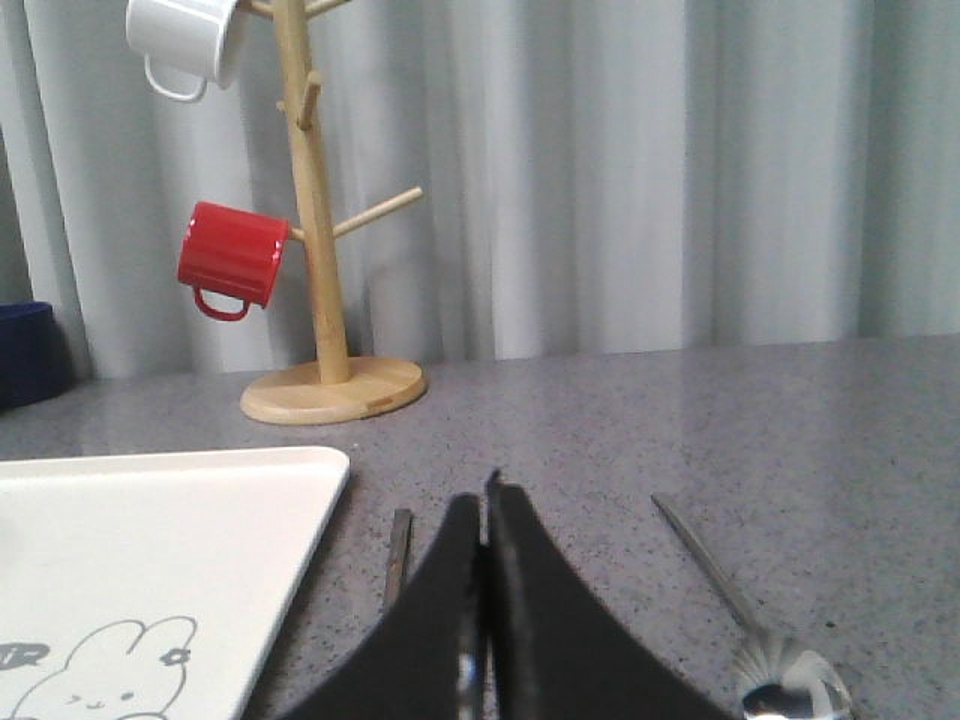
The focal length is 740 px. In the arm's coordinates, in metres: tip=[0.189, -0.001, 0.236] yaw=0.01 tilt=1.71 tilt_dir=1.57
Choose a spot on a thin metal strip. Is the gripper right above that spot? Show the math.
Thin metal strip: at (470, 662)
Going straight down, the gripper lands: below the image
Error right in the image ~ -0.002 m
Error up in the image ~ -0.046 m, after correcting for the viewing angle (in raw pixels, the point is above the landing spot)
Image right, in the arm's axes = (cos(yaw), sin(yaw)) = (cos(0.01), sin(0.01)) = (1.000, 0.010)
Image up, in the arm's axes = (-sin(yaw), cos(yaw)) = (-0.010, 1.000)
Move = error right * image right + error up * image up = -0.002 * (1.000, 0.010) + (-0.046) * (-0.010, 1.000) = (-0.002, -0.046) m
Goal = tip + move = (0.189, -0.001) + (-0.002, -0.046) = (0.187, -0.047) m
Length of the move = sqrt((-0.002)**2 + (-0.046)**2) = 0.046 m
Lined up (within 0.02 m)? 0.046 >= 0.02, so no
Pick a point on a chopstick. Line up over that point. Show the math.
Chopstick: at (399, 548)
Going straight down, the gripper lands: below the image
Error right in the image ~ -0.055 m
Error up in the image ~ 0.229 m
Image right, in the arm's axes = (cos(yaw), sin(yaw)) = (cos(0.01), sin(0.01)) = (1.000, 0.010)
Image up, in the arm's axes = (-sin(yaw), cos(yaw)) = (-0.010, 1.000)
Move = error right * image right + error up * image up = -0.055 * (1.000, 0.010) + 0.229 * (-0.010, 1.000) = (-0.057, 0.228) m
Goal = tip + move = (0.189, -0.001) + (-0.057, 0.228) = (0.132, 0.227) m
Length of the move = sqrt((-0.057)**2 + 0.228**2) = 0.235 m
Already lined up (within 0.02 m)? 0.235 >= 0.02, so no
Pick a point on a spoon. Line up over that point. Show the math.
Spoon: at (750, 638)
Going straight down, the gripper lands: below the image
Error right in the image ~ 0.087 m
Error up in the image ~ 0.142 m
Image right, in the arm's axes = (cos(yaw), sin(yaw)) = (cos(0.01), sin(0.01)) = (1.000, 0.010)
Image up, in the arm's axes = (-sin(yaw), cos(yaw)) = (-0.010, 1.000)
Move = error right * image right + error up * image up = 0.087 * (1.000, 0.010) + 0.142 * (-0.010, 1.000) = (0.086, 0.143) m
Goal = tip + move = (0.189, -0.001) + (0.086, 0.143) = (0.275, 0.142) m
Length of the move = sqrt(0.086**2 + 0.143**2) = 0.167 m
Already lined up (within 0.02 m)? 0.167 >= 0.02, so no
